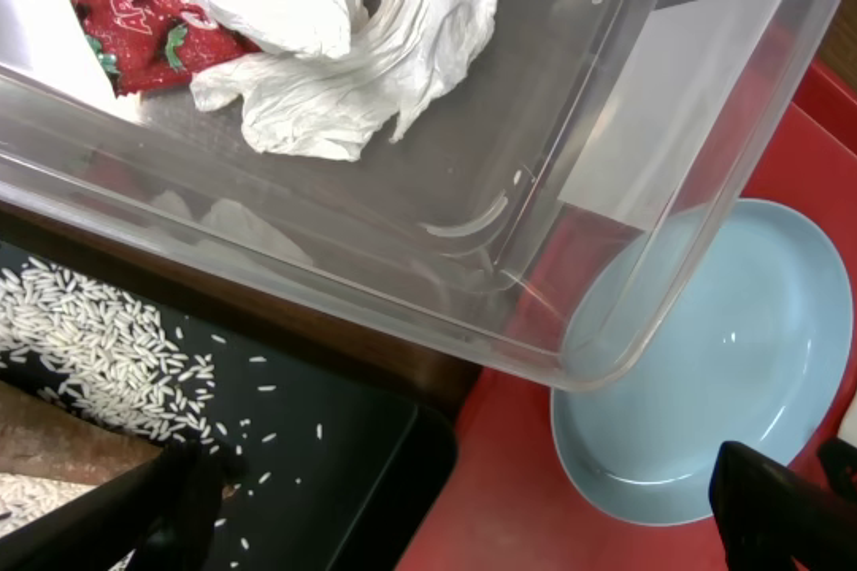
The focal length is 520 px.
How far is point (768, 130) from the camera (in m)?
0.14
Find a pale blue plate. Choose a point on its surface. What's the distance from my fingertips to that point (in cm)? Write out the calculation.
Where the fingertips would meet: pixel (460, 469), depth ≈ 9.5 cm
Pale blue plate: pixel (735, 378), depth ≈ 29.9 cm
Forward = object depth - fingertip depth = 29.9 - 9.5 = 20.4 cm
Right of the fingertips ≈ 15.8 cm
Down from the fingertips ≈ 1.9 cm
Distance = √(forward² + right² + down²) = √(20.4² + 15.8² + 1.9²) = 25.9 cm
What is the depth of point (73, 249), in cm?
19.6
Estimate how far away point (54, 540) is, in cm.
6.1
